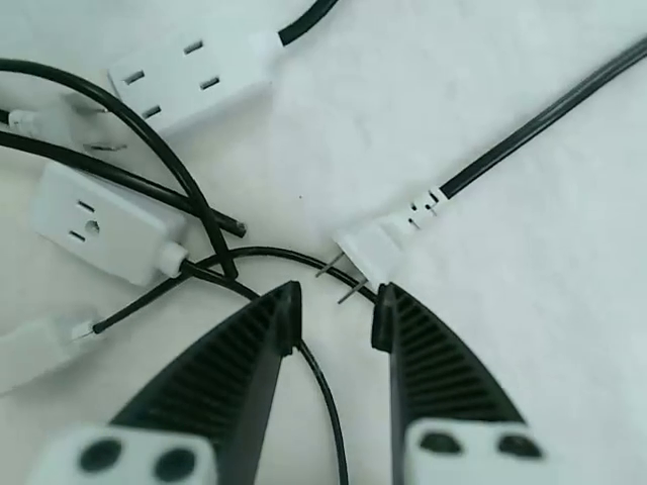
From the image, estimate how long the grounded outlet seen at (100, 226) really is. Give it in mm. 48
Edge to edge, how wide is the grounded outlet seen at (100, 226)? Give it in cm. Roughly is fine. 3
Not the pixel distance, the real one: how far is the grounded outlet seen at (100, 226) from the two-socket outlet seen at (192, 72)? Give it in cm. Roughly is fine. 6
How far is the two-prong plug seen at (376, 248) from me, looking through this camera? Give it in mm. 170
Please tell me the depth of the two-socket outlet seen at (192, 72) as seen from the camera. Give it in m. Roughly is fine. 0.16
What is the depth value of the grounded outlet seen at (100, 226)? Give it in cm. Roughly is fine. 17
